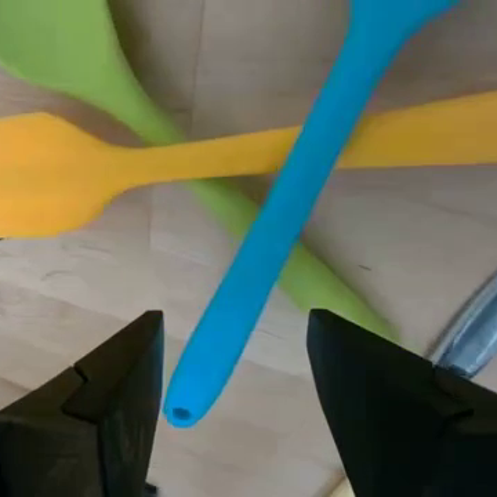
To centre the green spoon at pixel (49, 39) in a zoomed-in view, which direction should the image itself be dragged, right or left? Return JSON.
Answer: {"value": "right"}
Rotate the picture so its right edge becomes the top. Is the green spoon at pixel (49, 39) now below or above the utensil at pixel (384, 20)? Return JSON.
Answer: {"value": "below"}
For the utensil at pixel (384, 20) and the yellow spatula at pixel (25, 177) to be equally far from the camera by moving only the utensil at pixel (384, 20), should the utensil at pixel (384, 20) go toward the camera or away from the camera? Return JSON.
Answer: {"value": "away from the camera"}
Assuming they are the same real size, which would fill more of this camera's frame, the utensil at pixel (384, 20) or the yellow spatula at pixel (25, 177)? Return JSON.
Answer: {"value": "the utensil"}
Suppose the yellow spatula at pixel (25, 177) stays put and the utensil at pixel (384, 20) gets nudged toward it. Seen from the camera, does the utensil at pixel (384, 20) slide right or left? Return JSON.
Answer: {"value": "left"}
